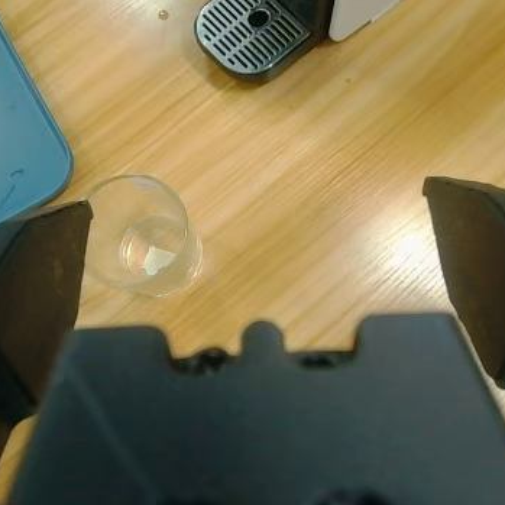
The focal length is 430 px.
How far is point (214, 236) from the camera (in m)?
0.345
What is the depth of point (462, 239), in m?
0.102
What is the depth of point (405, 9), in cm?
39.3
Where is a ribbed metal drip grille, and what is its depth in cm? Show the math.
Location: (246, 47)
Edge pixels: (217, 60), (276, 1)
Apparent size = √((276 − 217)² + (60 − 1)²) = 83 px
Physical size ≈ 7.3 cm
Depth = focal length × physical size ÷ apparent size = 430 × 7.3 ÷ 83 = 37.8 cm
